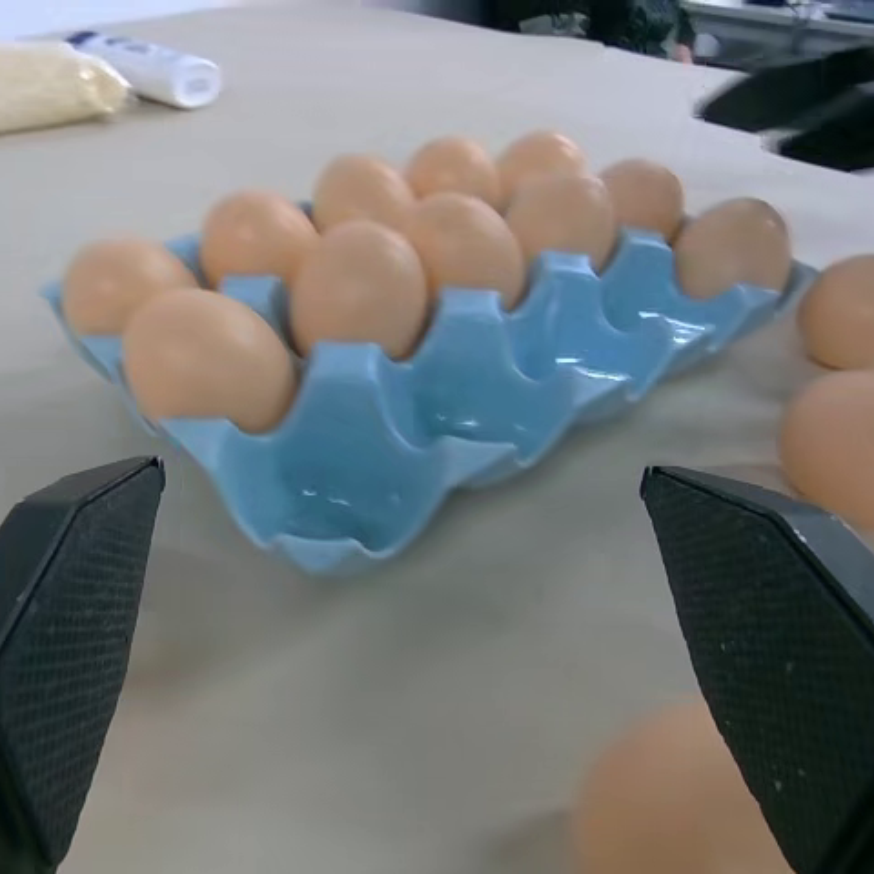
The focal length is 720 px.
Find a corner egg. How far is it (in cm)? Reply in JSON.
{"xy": [203, 355], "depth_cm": 16.9}
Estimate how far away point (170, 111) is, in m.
0.470
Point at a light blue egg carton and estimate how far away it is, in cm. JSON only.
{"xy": [332, 490], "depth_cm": 17.7}
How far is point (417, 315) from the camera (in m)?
0.201
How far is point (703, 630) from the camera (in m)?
0.087
